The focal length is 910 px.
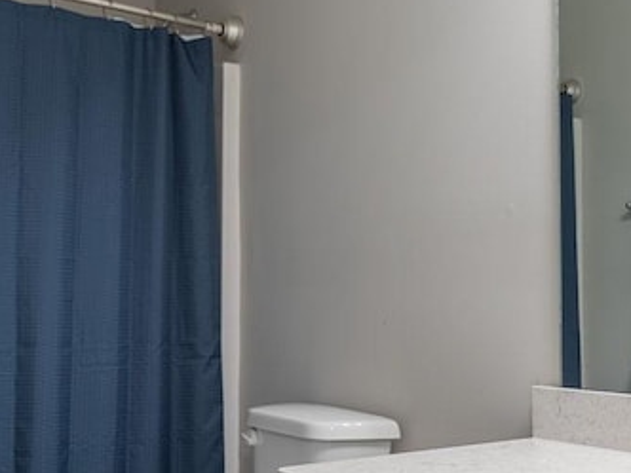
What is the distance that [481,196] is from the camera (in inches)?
68.9

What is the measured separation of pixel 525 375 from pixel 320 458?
50cm

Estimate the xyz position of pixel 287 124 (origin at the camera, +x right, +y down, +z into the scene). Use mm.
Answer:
(-71, -295, 2413)

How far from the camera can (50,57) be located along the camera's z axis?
2.41 meters

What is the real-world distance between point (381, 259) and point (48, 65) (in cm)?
104

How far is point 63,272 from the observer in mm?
2383

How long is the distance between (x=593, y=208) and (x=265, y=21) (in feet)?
4.22

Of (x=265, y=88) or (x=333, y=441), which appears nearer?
(x=333, y=441)

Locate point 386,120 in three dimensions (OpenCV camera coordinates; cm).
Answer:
(16, -26, 202)

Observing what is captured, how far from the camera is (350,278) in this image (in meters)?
2.13

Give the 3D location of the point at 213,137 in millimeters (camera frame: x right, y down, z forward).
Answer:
(-287, -281, 2629)

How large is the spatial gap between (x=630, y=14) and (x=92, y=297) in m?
1.53

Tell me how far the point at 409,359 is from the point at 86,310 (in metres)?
0.93

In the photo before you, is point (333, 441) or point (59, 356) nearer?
point (333, 441)

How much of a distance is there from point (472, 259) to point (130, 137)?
1.15 metres

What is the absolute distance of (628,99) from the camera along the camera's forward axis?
60.5 inches

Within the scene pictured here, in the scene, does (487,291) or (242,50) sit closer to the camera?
(487,291)

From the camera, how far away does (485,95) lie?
1748 mm

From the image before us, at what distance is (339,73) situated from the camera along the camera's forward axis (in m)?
2.20

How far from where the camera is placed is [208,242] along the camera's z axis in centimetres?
257

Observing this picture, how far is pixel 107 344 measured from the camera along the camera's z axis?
2429 millimetres
